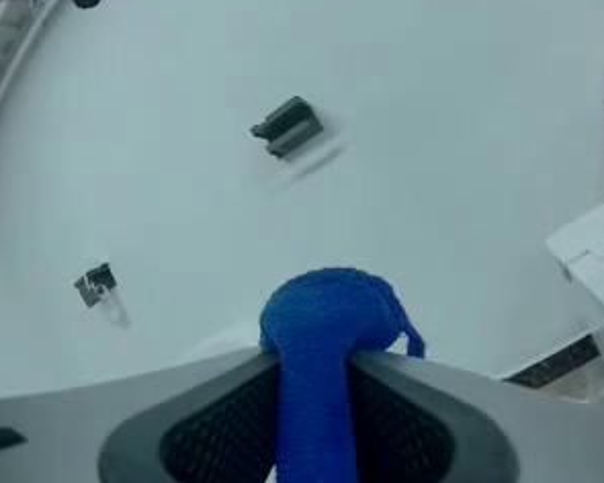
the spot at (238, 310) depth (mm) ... 1083
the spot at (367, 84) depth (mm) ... 777
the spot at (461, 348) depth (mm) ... 845
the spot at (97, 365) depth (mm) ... 1515
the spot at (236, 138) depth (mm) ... 949
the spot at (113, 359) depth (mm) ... 1435
